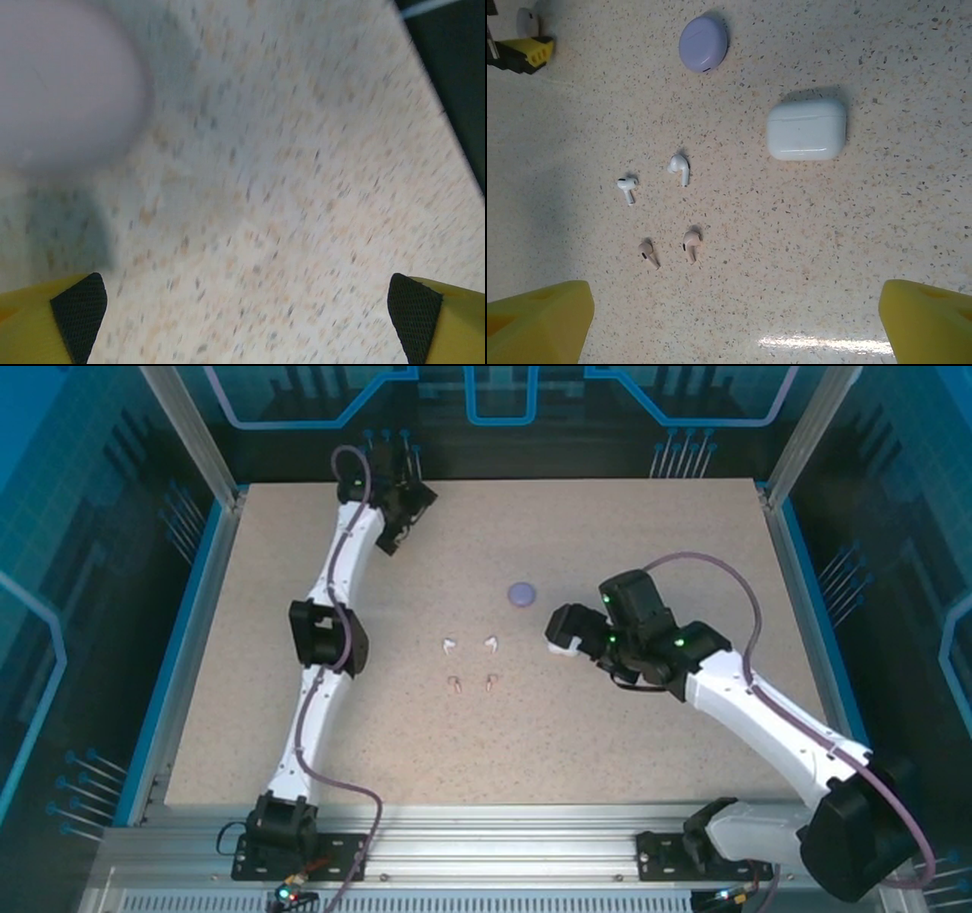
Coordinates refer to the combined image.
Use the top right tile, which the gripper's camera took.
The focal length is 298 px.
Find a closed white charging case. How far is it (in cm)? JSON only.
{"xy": [807, 130], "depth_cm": 21.3}
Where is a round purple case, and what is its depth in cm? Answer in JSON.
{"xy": [704, 43], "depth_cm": 26.2}
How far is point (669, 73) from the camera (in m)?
0.310
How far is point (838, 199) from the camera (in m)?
0.222
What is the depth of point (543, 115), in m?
0.444
